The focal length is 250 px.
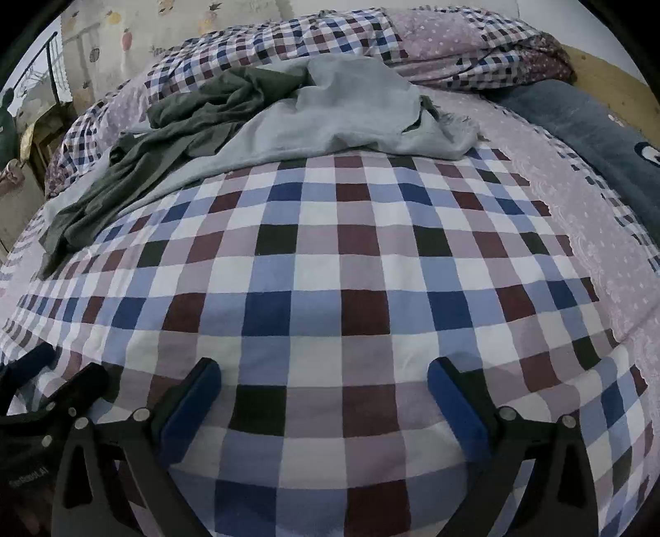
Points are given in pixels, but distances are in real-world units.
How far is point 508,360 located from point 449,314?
0.043 m

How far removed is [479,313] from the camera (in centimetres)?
12.3

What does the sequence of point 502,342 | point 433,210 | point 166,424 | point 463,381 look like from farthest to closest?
1. point 433,210
2. point 502,342
3. point 463,381
4. point 166,424

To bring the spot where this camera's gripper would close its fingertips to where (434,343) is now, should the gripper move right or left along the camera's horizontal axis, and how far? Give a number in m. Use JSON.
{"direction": "right", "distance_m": 0.052}

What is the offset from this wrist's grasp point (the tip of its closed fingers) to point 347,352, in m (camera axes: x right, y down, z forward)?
(0.009, -0.007, -0.015)

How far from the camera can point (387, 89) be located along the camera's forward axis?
25.9 cm

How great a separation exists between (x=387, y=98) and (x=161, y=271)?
318mm

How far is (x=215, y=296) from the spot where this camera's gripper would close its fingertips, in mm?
69

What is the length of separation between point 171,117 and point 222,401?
41.7cm

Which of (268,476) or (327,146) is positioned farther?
(327,146)

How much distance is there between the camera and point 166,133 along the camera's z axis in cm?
24.3

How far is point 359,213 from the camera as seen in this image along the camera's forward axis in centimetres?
16.4

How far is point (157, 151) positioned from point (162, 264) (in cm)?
22.0

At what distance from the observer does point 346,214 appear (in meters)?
0.164

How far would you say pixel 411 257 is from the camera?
0.474 feet

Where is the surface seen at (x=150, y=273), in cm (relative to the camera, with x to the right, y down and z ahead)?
(-12.1, -0.9, 14.4)

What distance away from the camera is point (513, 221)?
0.165m

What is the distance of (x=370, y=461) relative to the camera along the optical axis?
0.084 m

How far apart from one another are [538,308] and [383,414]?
11.8cm

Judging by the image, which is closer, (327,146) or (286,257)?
(286,257)

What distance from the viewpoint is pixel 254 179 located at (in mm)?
195

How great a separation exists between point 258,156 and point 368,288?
170mm

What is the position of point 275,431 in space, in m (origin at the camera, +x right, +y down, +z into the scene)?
(-0.021, 0.061, 0.094)

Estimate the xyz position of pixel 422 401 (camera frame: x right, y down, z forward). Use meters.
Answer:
(0.043, 0.050, 0.098)

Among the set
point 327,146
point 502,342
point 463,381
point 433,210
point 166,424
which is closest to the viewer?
point 166,424

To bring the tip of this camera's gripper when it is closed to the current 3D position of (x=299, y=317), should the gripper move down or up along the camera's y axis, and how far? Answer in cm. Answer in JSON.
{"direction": "up", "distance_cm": 2.2}

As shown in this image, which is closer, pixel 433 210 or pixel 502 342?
pixel 502 342
